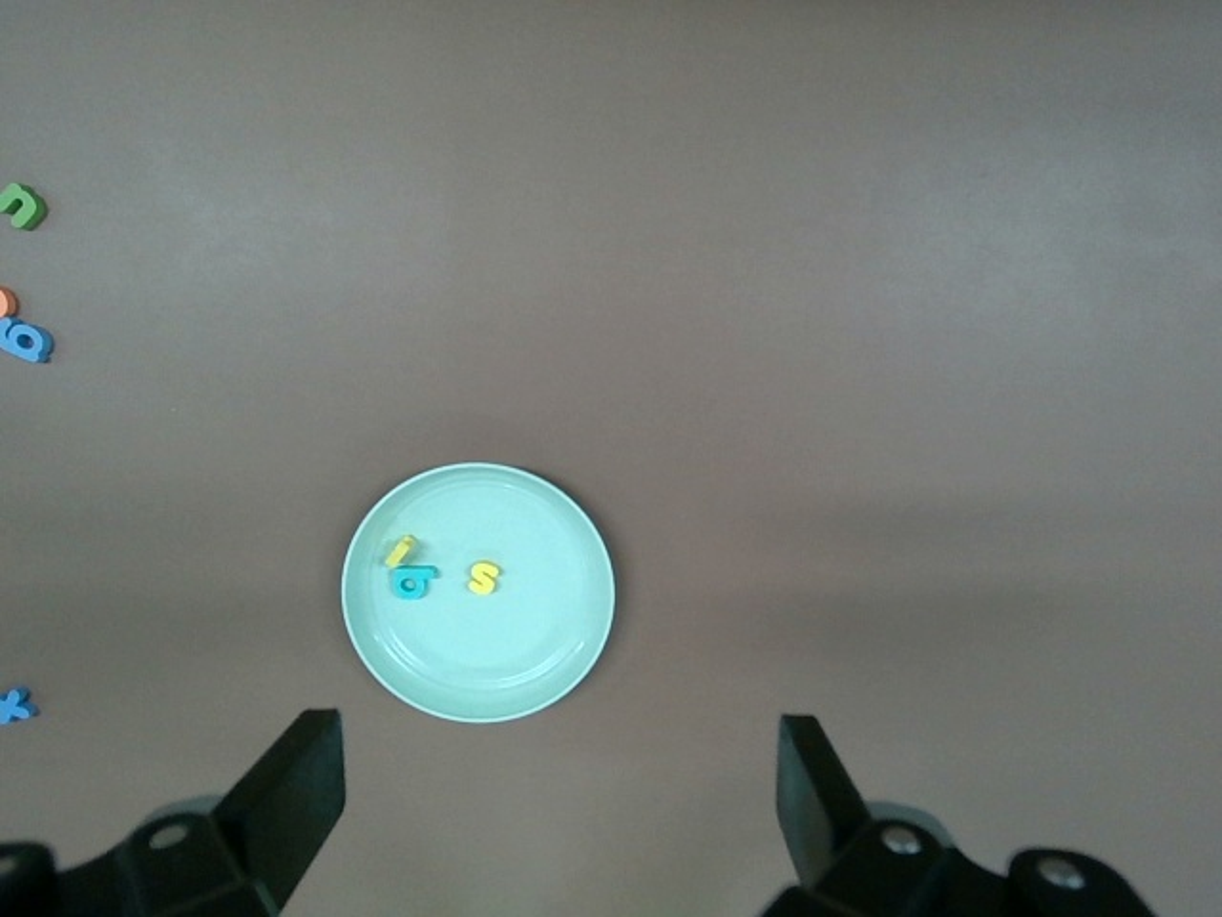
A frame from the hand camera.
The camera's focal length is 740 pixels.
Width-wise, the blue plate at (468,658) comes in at 20 cm.
